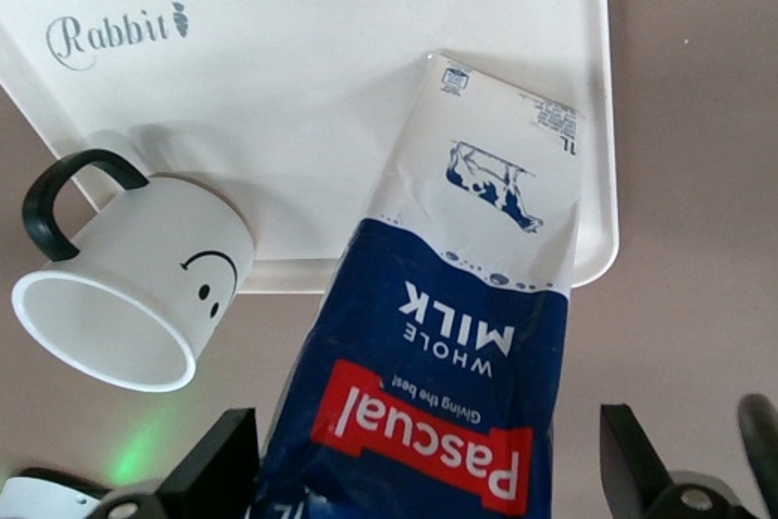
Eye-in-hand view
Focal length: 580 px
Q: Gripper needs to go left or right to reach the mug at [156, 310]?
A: left
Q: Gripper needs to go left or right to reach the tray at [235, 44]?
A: left
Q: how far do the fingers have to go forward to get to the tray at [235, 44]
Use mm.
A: 126 millimeters
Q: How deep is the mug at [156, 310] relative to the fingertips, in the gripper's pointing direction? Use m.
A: 0.114 meters
